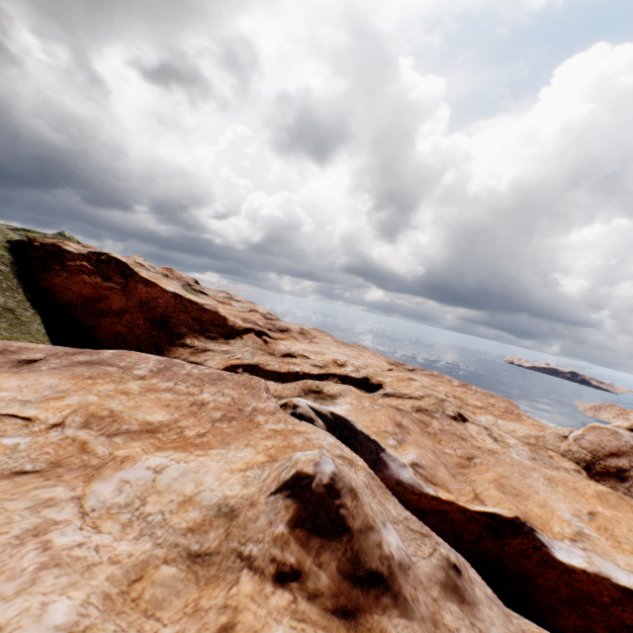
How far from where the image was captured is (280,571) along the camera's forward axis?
9555mm

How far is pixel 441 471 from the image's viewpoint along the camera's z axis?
823 inches

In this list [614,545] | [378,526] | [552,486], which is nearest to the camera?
[378,526]

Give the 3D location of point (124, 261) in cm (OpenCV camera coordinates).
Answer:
(-2091, -597, 3441)

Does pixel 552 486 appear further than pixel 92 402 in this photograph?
Yes

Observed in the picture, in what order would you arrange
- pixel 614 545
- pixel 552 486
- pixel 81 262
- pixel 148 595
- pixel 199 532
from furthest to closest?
pixel 81 262 > pixel 552 486 > pixel 614 545 > pixel 199 532 > pixel 148 595

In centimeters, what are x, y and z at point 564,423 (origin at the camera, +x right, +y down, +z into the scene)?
(5724, 2479, 7312)

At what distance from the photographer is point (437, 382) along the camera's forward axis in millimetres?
52906

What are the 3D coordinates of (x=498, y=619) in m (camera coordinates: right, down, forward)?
(6.74, 11.19, 11.69)

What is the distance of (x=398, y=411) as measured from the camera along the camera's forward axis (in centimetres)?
2555

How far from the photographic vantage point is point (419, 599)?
1015cm

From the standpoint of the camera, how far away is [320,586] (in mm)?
9547

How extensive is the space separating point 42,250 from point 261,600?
127 ft

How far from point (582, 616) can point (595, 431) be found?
26666 mm

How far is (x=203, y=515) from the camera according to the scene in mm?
11109

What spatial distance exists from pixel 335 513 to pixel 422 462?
428 inches

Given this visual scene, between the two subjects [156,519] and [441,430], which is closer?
[156,519]

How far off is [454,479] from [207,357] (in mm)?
24883

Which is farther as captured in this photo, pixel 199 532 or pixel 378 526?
pixel 378 526

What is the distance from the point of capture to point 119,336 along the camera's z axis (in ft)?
104

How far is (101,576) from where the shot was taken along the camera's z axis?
28.8 ft

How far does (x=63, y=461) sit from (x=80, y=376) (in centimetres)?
722

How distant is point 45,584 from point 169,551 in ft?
10.0
